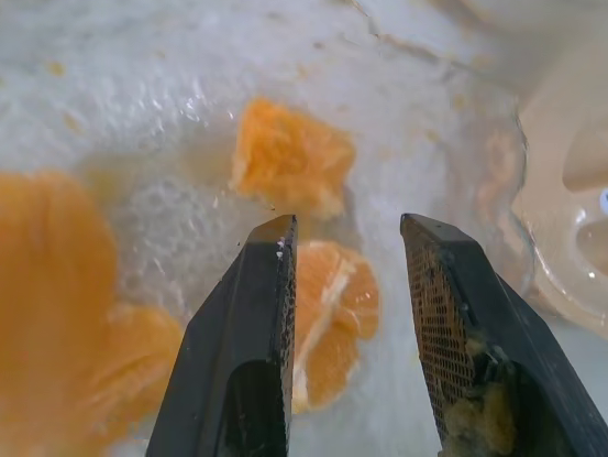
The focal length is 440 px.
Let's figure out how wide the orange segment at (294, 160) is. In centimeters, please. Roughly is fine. 4 centimeters
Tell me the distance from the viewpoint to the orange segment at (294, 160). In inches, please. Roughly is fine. 6 inches
